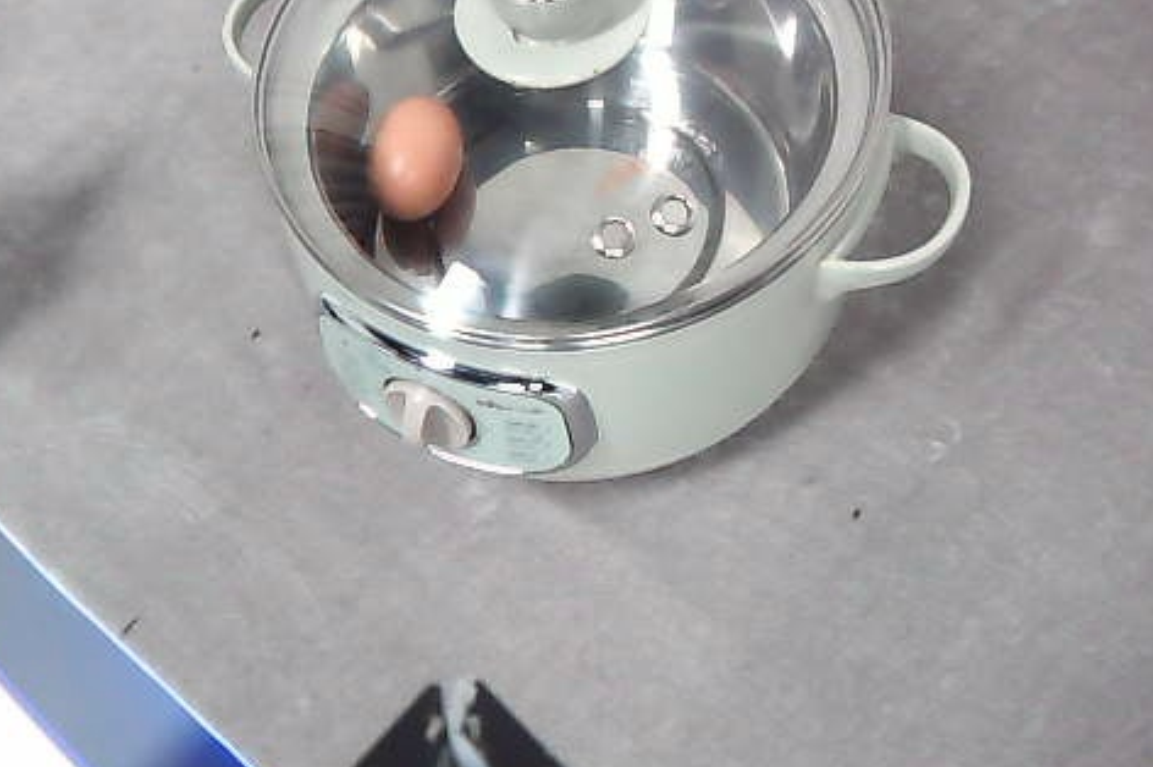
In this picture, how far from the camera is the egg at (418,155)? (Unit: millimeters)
470 millimeters
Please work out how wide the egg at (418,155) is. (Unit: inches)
1.6 inches
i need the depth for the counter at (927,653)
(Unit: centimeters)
45.3 centimeters
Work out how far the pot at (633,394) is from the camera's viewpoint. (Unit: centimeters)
40.4 centimeters
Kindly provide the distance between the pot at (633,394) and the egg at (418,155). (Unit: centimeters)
15.1 centimeters
